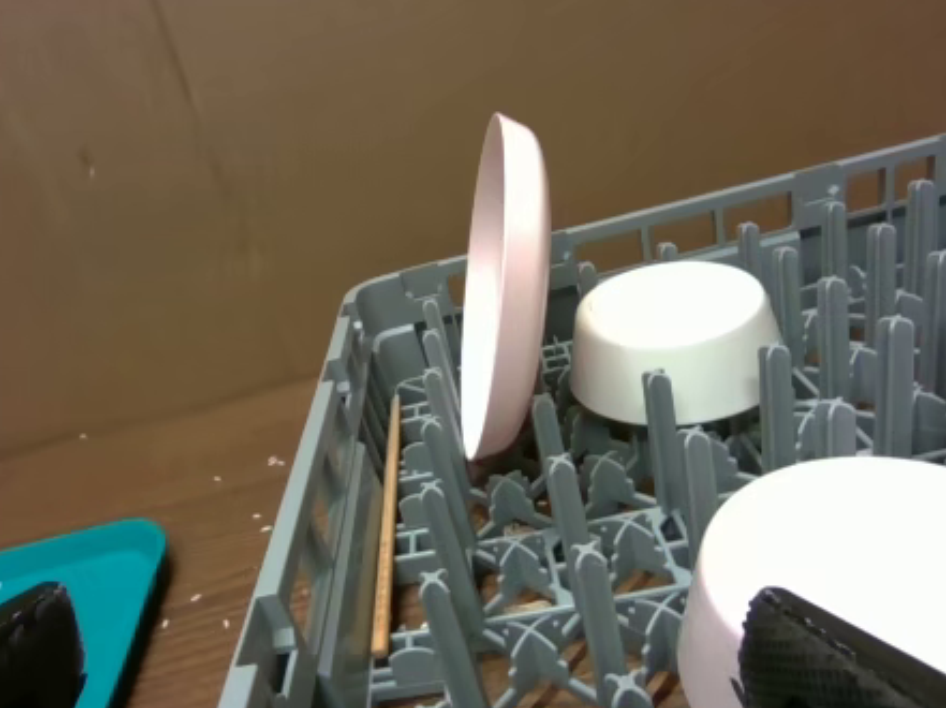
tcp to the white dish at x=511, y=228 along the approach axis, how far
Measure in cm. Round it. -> 22 cm along the approach axis.
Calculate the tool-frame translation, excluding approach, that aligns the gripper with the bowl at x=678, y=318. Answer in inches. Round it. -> Move 5 in right and 2 in down.
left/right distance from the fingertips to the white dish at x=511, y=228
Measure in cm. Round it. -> It comes to 4 cm right.
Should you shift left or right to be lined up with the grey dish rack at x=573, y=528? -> right
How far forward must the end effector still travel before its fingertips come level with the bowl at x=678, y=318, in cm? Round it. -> Roughly 26 cm ahead of the tips.
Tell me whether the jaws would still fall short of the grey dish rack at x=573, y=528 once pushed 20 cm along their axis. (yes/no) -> no
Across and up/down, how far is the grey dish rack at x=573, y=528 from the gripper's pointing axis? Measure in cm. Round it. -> Go 7 cm right and 10 cm down.
